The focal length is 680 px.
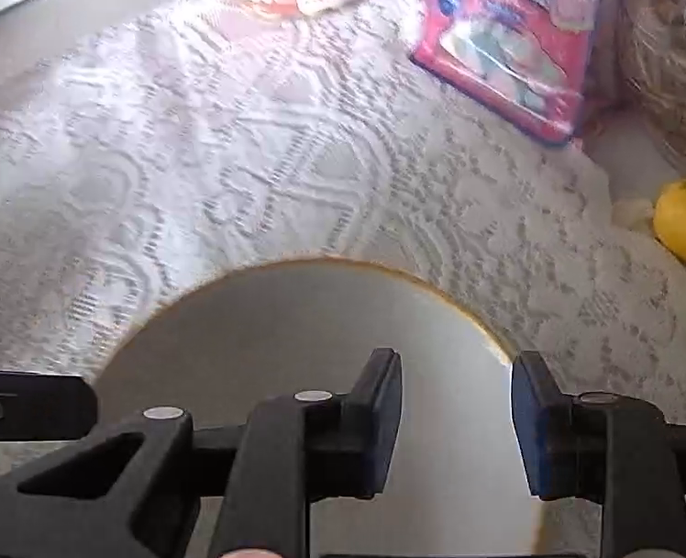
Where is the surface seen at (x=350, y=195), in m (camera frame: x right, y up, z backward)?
(0.004, 0.042, -0.346)

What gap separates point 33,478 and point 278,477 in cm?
3.1

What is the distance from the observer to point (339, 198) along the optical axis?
13.63 inches

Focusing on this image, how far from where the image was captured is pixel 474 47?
0.359 metres

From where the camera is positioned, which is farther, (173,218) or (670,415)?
(173,218)

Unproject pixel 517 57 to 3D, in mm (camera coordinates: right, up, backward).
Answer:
(90, 116, -337)

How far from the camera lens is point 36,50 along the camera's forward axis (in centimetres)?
135.4

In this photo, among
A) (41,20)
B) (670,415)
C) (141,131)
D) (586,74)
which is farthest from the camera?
(41,20)

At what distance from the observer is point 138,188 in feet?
1.255

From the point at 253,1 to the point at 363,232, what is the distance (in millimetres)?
222

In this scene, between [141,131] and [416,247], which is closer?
[416,247]

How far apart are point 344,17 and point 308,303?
294mm

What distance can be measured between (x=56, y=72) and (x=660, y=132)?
0.429 m

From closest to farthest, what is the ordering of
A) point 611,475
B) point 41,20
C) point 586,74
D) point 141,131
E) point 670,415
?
point 611,475
point 670,415
point 586,74
point 141,131
point 41,20

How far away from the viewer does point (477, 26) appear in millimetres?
351

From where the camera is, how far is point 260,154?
0.378 meters

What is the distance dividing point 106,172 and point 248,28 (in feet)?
0.495

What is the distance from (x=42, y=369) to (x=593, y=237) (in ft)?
0.901

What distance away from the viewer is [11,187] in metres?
0.412

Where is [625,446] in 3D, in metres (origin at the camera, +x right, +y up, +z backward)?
(0.034, -0.022, -0.078)

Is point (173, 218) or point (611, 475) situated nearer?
point (611, 475)

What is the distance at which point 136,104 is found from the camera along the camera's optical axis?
1.406 ft

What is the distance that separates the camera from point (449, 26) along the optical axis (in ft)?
1.205
